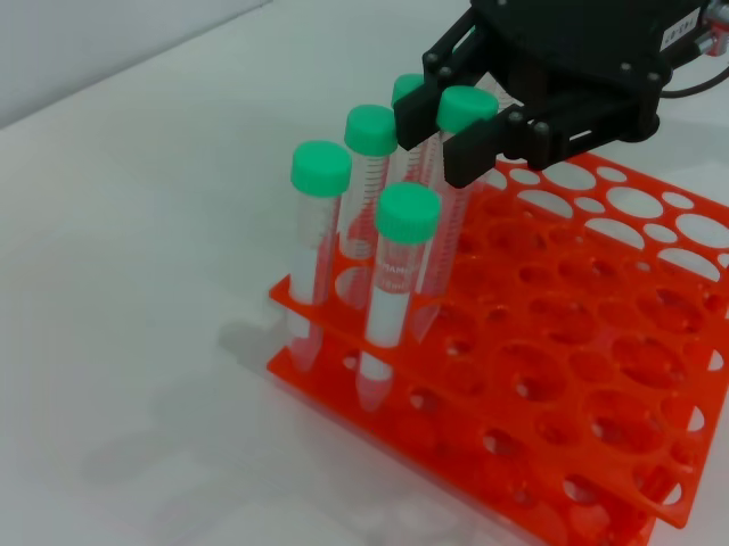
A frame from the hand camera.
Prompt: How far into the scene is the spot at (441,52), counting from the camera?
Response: From the viewpoint of this photo, the spot at (441,52) is 25.9 cm away.

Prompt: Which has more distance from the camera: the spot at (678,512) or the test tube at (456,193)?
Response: Between the test tube at (456,193) and the spot at (678,512), the more distant from the lens is the test tube at (456,193).

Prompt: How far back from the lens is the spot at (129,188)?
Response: The camera is separated from the spot at (129,188) by 39.0 cm.

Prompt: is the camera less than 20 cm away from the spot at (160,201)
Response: no

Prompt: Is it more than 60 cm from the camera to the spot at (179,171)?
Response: no

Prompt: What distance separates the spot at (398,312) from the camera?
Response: From where the picture was taken, the spot at (398,312) is about 23.9 cm away.

